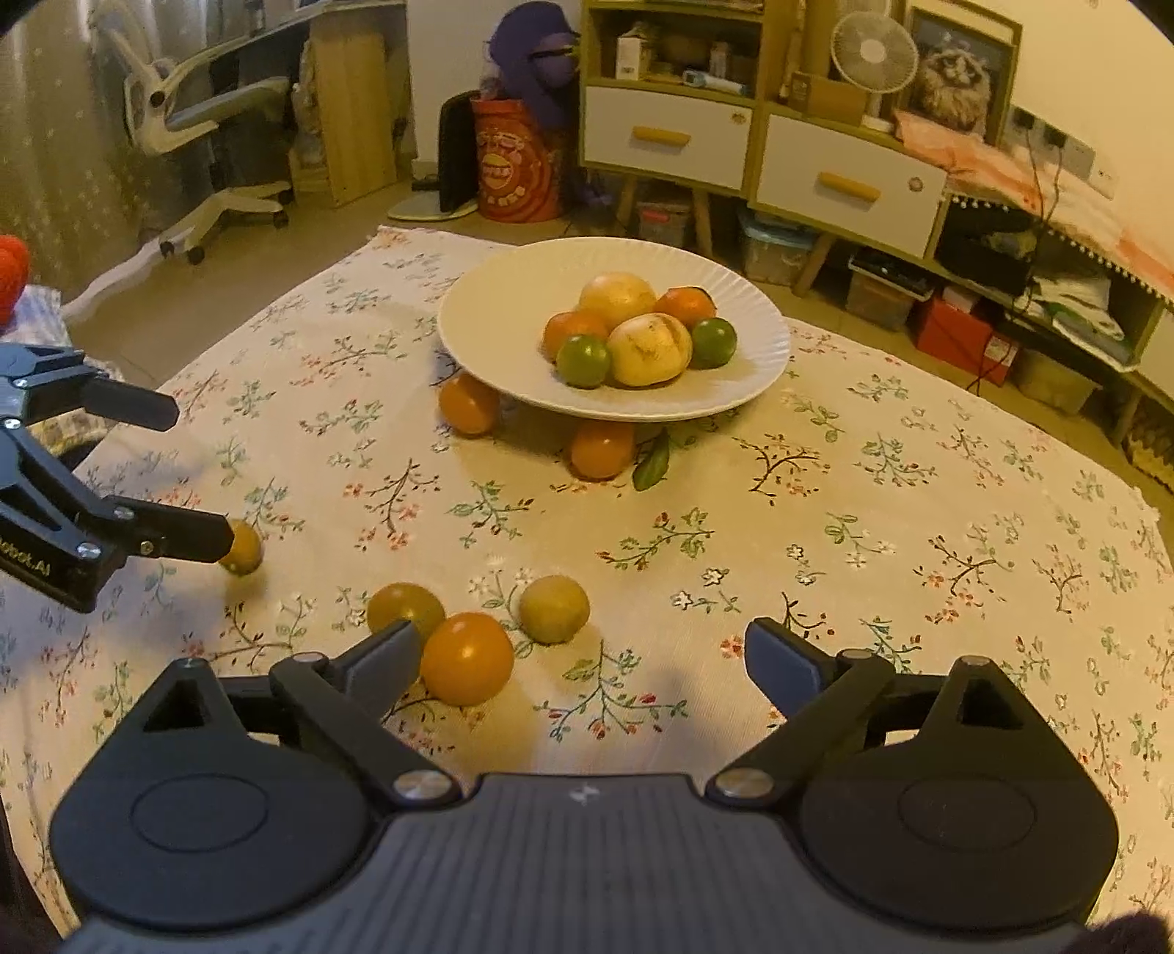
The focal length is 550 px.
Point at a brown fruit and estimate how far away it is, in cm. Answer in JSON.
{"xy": [555, 607], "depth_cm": 20.5}
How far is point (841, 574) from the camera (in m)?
0.232
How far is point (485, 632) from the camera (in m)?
0.190
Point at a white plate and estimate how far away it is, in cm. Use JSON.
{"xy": [483, 316], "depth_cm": 32.0}
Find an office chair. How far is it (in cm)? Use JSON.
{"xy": [199, 110], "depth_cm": 98.1}
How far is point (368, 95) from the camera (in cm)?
131.8
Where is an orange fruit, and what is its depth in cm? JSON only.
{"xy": [467, 659], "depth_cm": 18.4}
